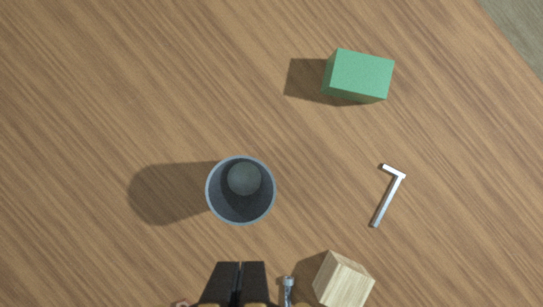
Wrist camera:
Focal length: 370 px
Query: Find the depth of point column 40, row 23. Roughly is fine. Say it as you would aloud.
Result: Forty-seven centimetres
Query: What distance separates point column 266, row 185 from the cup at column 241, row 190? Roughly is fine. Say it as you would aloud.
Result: Six centimetres
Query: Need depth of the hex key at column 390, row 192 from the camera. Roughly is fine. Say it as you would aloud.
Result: Forty-nine centimetres
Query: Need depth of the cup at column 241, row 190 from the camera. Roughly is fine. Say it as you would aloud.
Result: Forty-nine centimetres
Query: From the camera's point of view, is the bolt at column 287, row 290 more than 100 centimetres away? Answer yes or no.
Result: No
